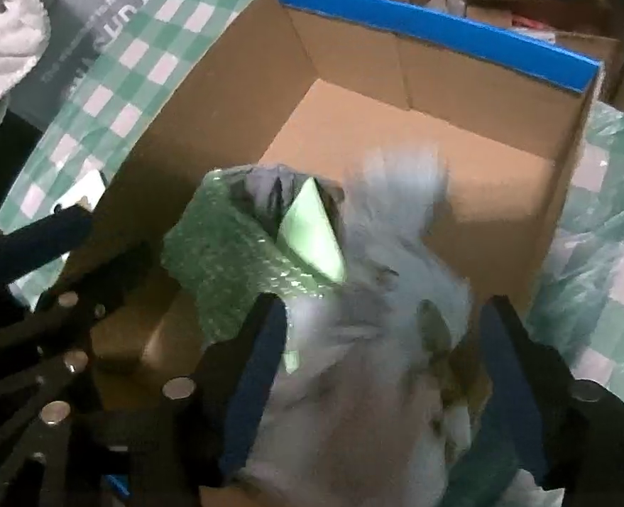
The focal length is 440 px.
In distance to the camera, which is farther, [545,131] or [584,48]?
[584,48]

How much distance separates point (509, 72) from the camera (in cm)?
21.0

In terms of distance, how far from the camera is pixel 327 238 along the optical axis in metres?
0.260

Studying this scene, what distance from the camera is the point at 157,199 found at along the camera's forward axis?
277mm

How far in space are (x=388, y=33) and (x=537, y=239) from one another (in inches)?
6.49

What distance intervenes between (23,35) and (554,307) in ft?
1.843

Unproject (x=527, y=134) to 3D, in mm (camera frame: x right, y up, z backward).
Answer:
(140, 77, -255)

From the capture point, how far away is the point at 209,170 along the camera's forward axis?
12.02 inches

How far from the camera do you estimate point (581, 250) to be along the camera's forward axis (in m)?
0.238

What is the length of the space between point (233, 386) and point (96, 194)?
1.250ft

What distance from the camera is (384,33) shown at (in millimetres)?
245

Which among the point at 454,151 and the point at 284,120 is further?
the point at 284,120

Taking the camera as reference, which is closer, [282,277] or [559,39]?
[282,277]

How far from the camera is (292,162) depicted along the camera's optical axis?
337mm

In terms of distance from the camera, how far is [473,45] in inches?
8.15

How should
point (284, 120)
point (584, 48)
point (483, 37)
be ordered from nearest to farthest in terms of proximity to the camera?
point (483, 37), point (284, 120), point (584, 48)

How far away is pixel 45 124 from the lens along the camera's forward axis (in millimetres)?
500

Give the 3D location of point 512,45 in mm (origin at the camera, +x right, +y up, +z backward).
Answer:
(101, 106, -188)

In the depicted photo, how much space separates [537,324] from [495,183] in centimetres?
10.2

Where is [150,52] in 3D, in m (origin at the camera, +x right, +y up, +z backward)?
(-0.192, 0.218, -0.438)

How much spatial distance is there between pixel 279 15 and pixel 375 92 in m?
0.096

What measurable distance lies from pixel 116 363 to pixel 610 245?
354 millimetres

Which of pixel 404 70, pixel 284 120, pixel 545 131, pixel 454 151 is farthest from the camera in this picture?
pixel 284 120
